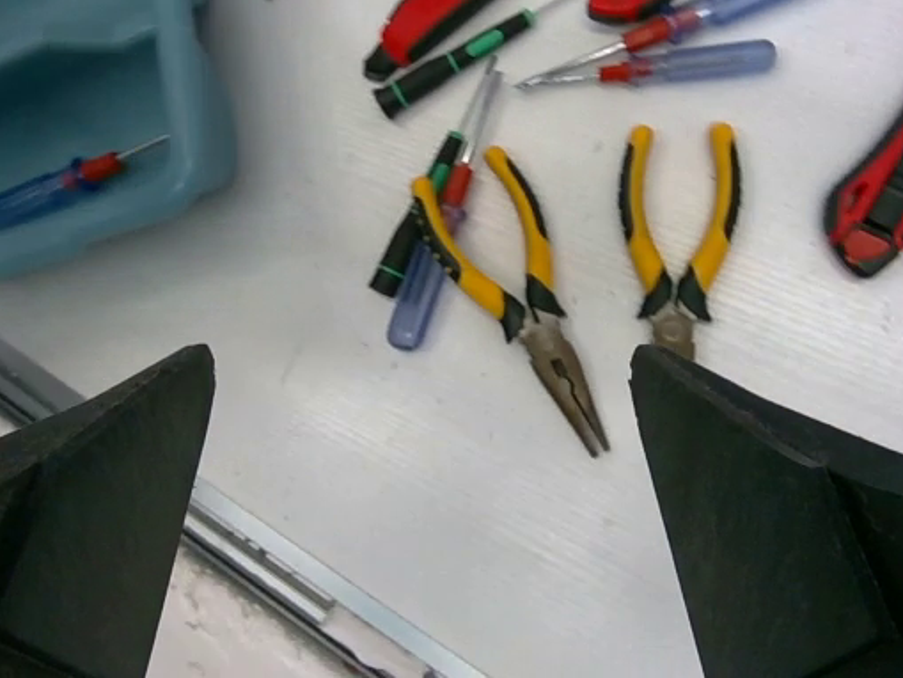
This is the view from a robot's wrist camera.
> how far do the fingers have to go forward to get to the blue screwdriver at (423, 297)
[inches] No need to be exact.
6
